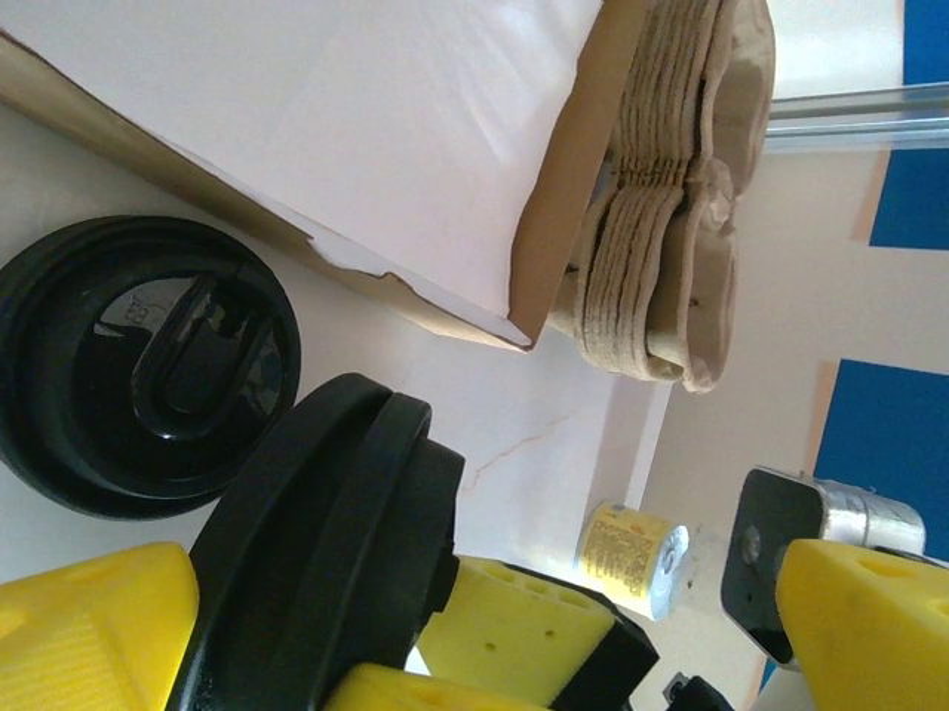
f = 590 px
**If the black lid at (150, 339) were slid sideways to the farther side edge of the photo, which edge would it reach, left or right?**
right

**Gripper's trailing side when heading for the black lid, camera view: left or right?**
right

